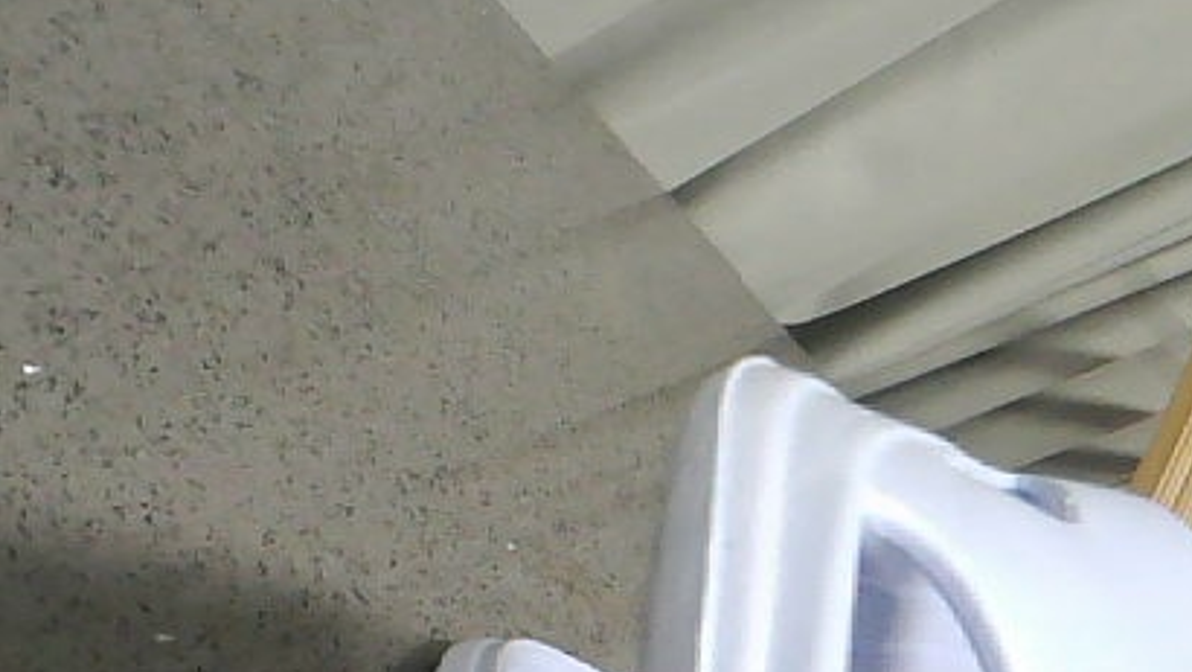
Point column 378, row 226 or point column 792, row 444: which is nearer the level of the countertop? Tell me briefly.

It's point column 378, row 226.

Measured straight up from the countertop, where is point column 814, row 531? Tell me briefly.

It's 18 cm up.

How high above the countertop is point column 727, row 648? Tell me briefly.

Its height is 18 cm.

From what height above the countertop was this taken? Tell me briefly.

It's 21 cm up.

